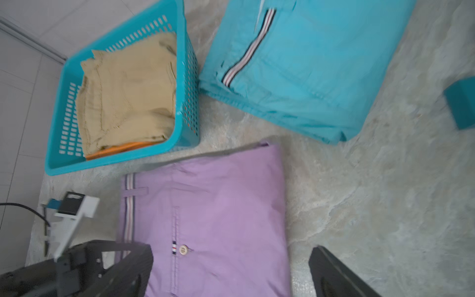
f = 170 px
Relative to the claw's center line in the wrist camera, how far up or down is the basket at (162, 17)? (Unit: mm)
Nudge it 158 millimeters up.
In the gripper frame, what is the left/right and up/down move toward the turquoise cloth at (309, 82)? (Unit: mm)
That's 105 millimeters to the right and 65 millimeters up.
left/right distance from the fingertips to the basket
(Unit: mm)
136 millimeters to the left or so.
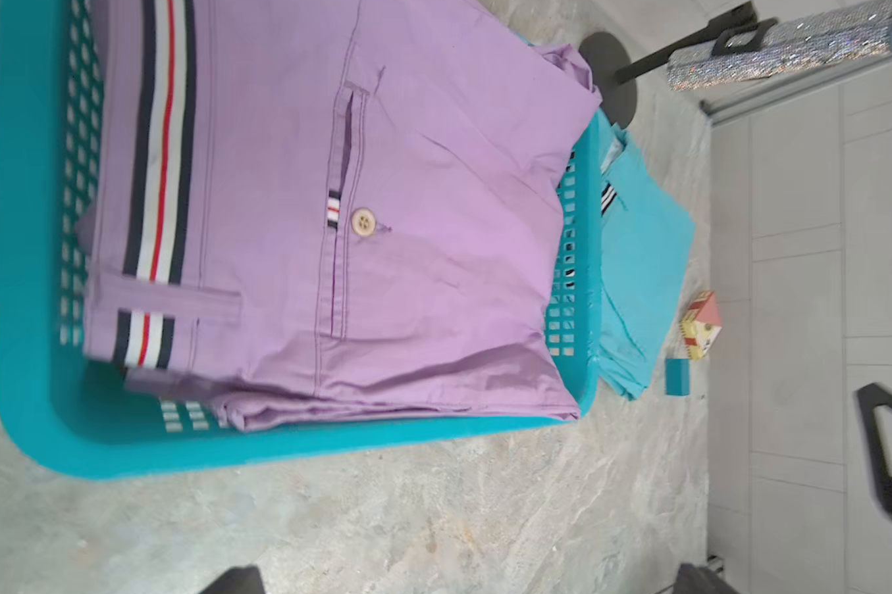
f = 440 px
left/right distance from the fingertips to the basket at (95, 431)
(Unit: mm)
151 millimeters to the left or so.
